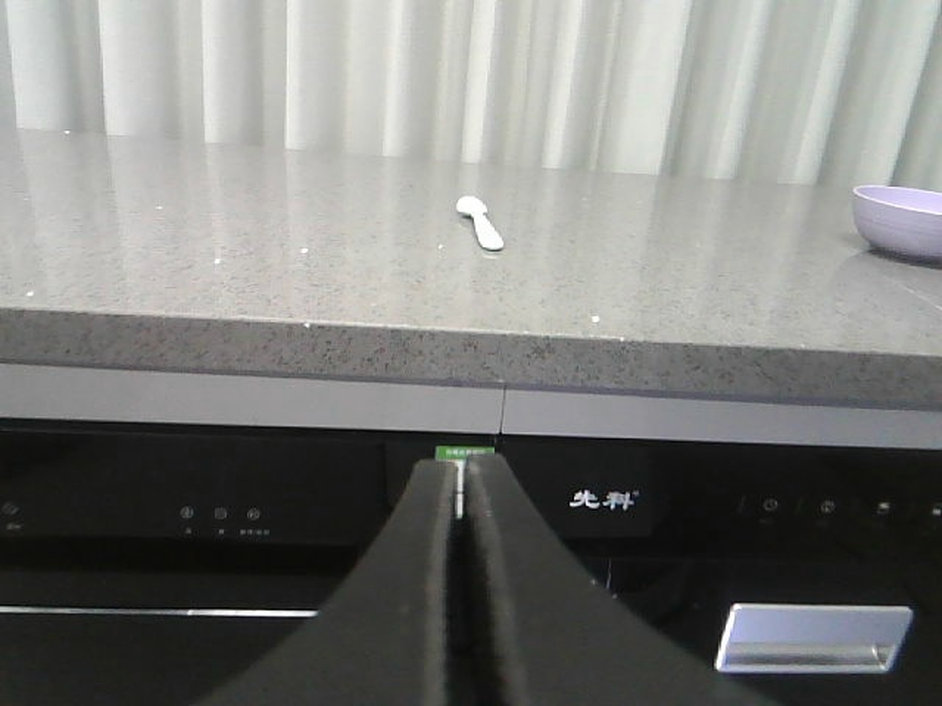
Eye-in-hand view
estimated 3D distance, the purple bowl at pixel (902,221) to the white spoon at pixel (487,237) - 401 mm
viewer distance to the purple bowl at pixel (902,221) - 708 mm
